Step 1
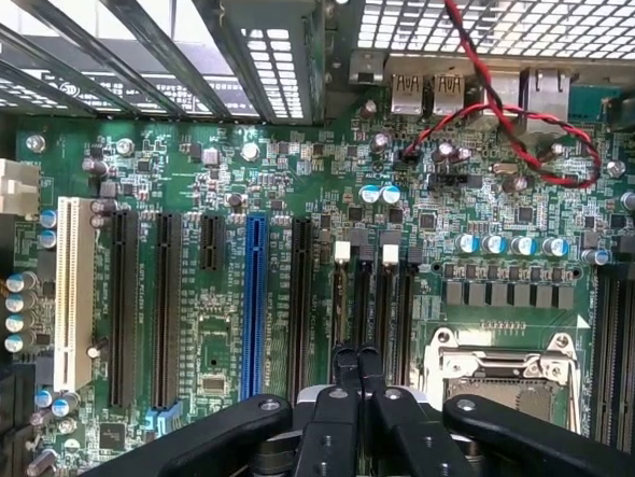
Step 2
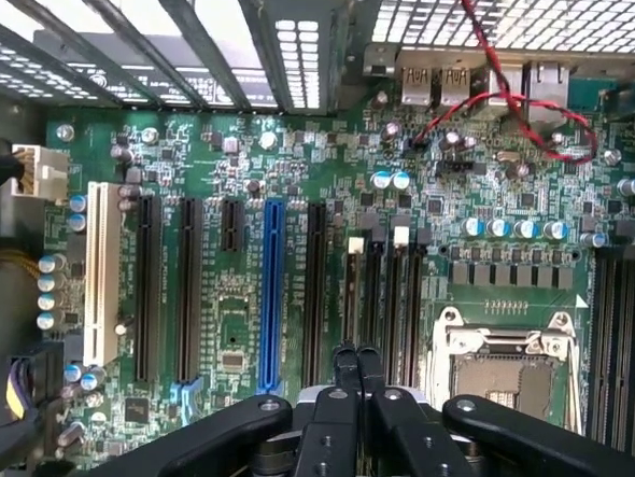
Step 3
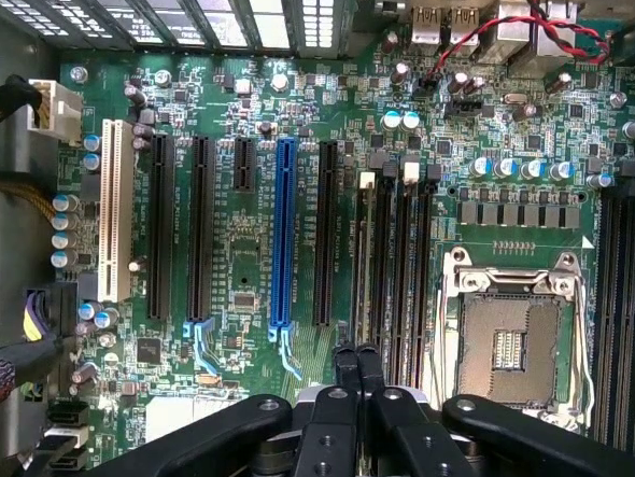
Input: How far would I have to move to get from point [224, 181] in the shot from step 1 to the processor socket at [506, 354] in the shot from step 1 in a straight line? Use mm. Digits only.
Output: 153
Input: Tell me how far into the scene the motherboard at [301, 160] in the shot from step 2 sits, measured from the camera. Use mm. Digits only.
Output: 208
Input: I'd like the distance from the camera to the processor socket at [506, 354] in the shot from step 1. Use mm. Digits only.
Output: 194
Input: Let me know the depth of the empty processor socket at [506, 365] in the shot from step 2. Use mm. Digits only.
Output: 207
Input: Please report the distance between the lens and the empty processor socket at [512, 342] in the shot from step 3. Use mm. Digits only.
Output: 211
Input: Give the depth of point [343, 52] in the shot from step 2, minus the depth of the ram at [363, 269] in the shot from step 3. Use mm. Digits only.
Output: -71
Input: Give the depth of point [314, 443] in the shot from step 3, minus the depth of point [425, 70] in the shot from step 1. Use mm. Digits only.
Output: -88
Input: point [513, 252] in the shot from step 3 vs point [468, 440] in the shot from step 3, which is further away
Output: point [513, 252] in the shot from step 3
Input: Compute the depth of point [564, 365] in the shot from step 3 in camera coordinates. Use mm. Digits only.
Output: 213
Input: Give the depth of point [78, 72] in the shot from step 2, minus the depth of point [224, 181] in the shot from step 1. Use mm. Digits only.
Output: -34
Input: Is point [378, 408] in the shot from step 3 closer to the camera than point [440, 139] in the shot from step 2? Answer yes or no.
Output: Yes.
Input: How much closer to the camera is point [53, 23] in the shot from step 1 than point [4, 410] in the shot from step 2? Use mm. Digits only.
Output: 91
